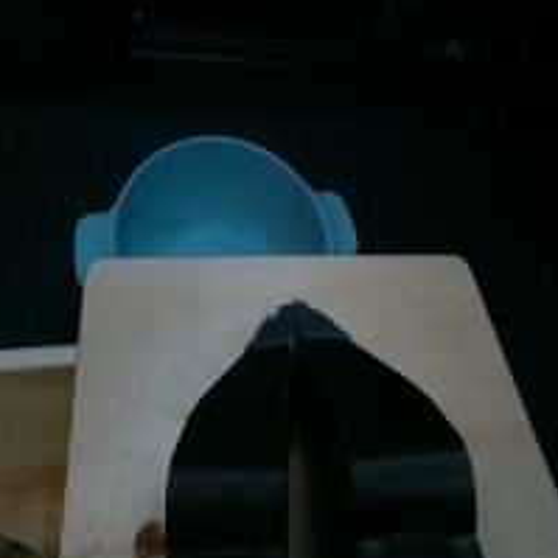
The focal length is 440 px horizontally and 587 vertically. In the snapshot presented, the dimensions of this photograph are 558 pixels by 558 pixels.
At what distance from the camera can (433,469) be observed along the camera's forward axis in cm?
7.2

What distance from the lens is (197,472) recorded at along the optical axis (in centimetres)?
7.1

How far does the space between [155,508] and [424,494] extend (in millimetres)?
72

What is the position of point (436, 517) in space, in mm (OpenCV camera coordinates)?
(25, 29, 71)

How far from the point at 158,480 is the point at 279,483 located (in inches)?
2.24

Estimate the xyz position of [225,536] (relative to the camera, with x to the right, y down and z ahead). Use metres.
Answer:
(-0.009, 0.031, 0.070)

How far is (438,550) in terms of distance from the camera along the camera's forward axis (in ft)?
0.230

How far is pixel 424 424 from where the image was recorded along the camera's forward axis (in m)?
0.080

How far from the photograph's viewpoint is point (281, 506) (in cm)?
7.0

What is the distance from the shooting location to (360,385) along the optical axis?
0.095 meters

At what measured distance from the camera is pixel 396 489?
7.1 centimetres

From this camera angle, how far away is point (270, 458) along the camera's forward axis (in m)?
0.074

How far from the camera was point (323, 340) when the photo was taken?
0.117m

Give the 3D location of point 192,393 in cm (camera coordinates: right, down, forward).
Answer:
(-2.6, 2.5, 12.9)
